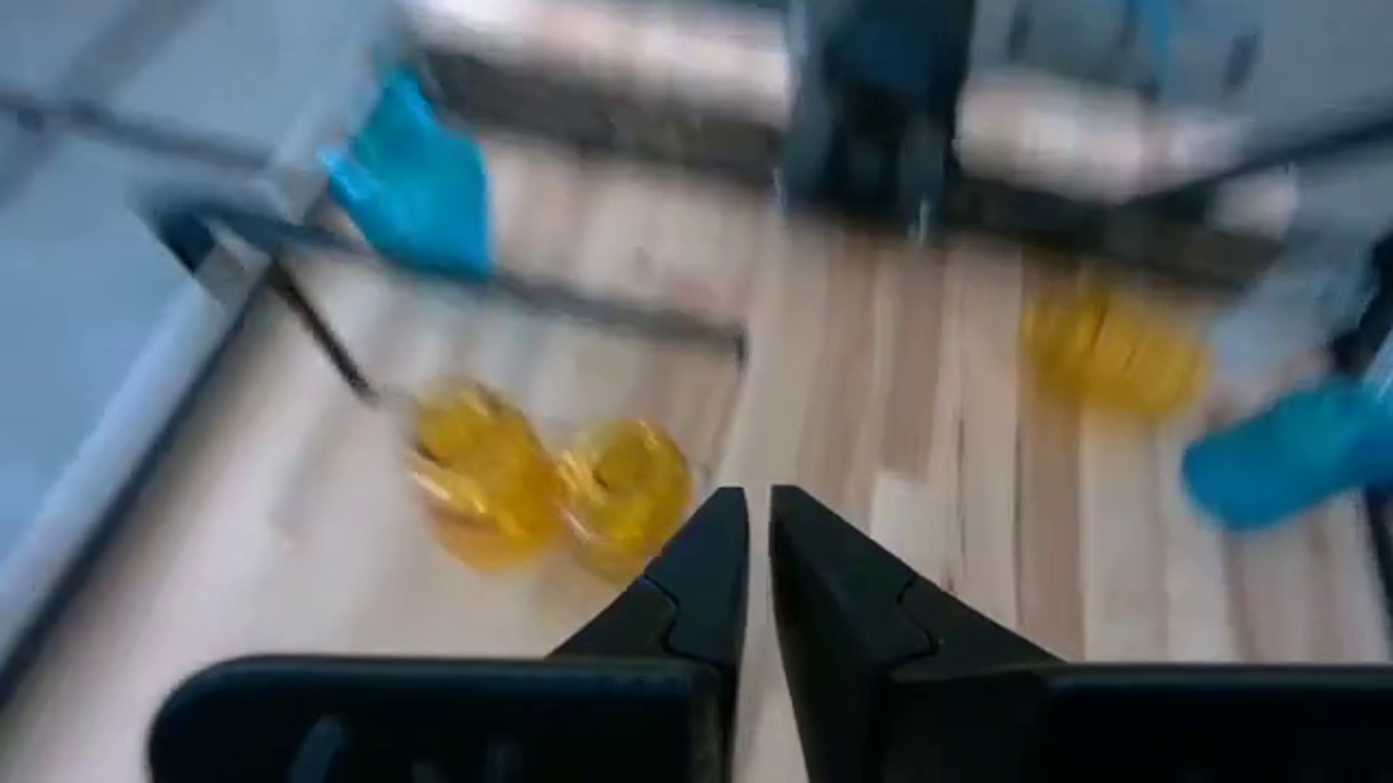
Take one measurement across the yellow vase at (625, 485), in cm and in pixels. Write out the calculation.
Actual size ≈ 6.0 cm
Opposite edges: (576, 541), (669, 437)
Size in the image = √((669 − 576)² + (541 − 437)²) = 140 px
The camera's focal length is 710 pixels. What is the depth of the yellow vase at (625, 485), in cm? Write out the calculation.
Distance = focal length × actual size ÷ size in the image = 710 × 6.0 ÷ 140 = 30.4 cm
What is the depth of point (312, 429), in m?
0.431
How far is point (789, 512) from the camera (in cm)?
9.4
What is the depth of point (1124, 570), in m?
0.429
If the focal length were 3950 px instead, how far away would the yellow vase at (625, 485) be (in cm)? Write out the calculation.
Distance = focal length × actual size ÷ size in the image = 3950 × 6.0 ÷ 140 = 169.3 cm
